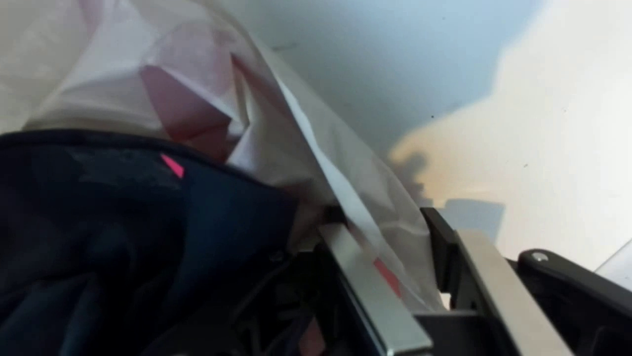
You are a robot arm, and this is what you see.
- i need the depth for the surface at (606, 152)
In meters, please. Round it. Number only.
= 0.17
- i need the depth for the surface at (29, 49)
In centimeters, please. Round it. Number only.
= 14
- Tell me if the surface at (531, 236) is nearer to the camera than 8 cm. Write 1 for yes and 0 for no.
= 0
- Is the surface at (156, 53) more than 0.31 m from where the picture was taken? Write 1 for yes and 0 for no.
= 0
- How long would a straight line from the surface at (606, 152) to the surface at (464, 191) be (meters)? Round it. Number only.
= 0.07
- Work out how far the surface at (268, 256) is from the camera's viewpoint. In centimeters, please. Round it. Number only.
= 12
